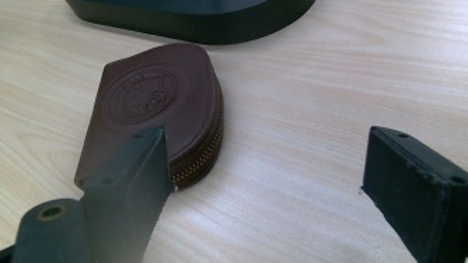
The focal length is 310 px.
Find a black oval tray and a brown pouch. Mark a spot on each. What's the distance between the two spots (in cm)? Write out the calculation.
Black oval tray: pixel (201, 0), depth ≈ 29.3 cm
Brown pouch: pixel (159, 87), depth ≈ 19.5 cm
Difference in the image plane ≈ 9.7 cm
Depth difference = 29.3 - 19.5 = 9.8 cm
Total distance = √(difference in the image plane² + depth difference²) = √(9.7² + 9.8²) = 13.8 cm
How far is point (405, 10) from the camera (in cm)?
22.6
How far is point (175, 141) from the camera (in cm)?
16.5
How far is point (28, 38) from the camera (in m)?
0.33
